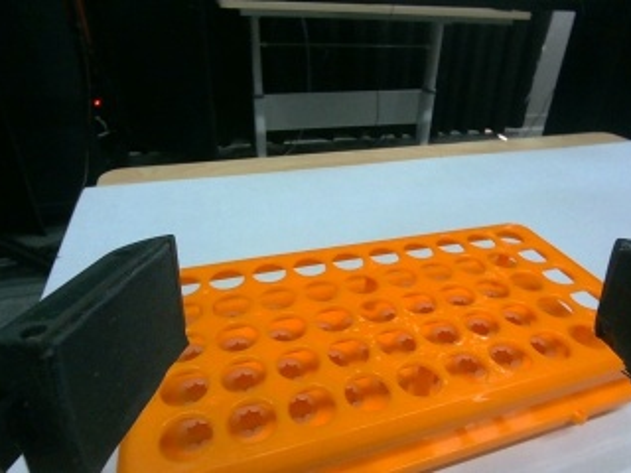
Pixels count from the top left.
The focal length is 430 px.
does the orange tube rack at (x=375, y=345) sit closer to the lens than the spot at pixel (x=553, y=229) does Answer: yep
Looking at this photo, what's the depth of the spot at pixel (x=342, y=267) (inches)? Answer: roughly 10.0in
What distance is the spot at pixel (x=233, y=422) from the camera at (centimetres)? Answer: roughly 16.2cm
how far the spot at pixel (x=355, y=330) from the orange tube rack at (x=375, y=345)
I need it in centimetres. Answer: roughly 1.4cm
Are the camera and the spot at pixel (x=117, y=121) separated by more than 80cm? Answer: yep
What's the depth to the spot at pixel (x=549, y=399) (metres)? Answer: roughly 0.177m
